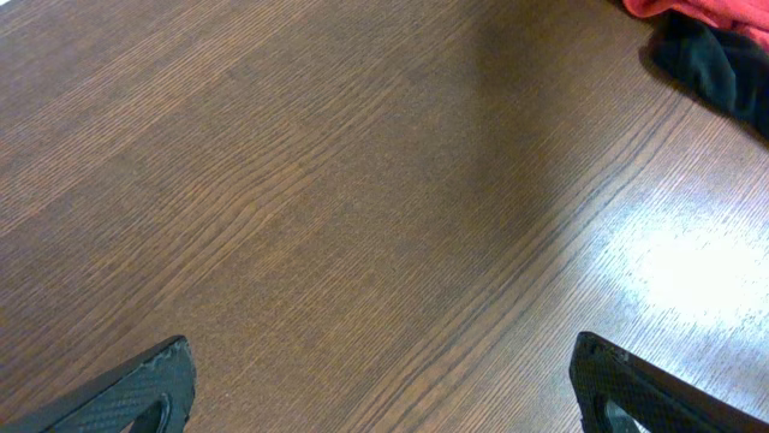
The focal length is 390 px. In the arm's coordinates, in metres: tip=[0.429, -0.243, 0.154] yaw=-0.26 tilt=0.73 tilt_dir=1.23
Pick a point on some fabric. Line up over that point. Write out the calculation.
Fabric: pixel (733, 19)
Going straight down, the gripper lands at: (365, 338)
Gap right in the picture ≈ 0.287 m
Gap up in the picture ≈ 0.245 m
Picture right, in the arm's axes = (cos(yaw), sin(yaw)) = (cos(-0.26), sin(-0.26)) = (0.966, -0.257)
Picture up, in the arm's axes = (-sin(yaw), cos(yaw)) = (0.257, 0.966)
Move = gap right × picture right + gap up × picture up = 0.287 × (0.966, -0.257) + 0.245 × (0.257, 0.966) = (0.340, 0.163) m
Target = tip + move = (0.429, -0.243) + (0.340, 0.163) = (0.769, -0.080) m
Length of the move = √(0.340² + 0.163²) = 0.377 m
Lined up to begin with (within 0.02 m)? 0.377 ≥ 0.02, so no
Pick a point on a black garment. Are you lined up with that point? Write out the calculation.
Black garment: pixel (711, 58)
Going straight down, the gripper lands at: (365, 338)
Gap right in the picture ≈ 0.268 m
Gap up in the picture ≈ 0.213 m
Picture right, in the arm's axes = (cos(yaw), sin(yaw)) = (cos(-0.26), sin(-0.26)) = (0.966, -0.257)
Picture up, in the arm's axes = (-sin(yaw), cos(yaw)) = (0.257, 0.966)
Move = gap right × picture right + gap up × picture up = 0.268 × (0.966, -0.257) + 0.213 × (0.257, 0.966) = (0.314, 0.137) m
Target = tip + move = (0.429, -0.243) + (0.314, 0.137) = (0.743, -0.106) m
Length of the move = √(0.314² + 0.137²) = 0.343 m
Lined up (within 0.02 m)? 0.343 ≥ 0.02, so no
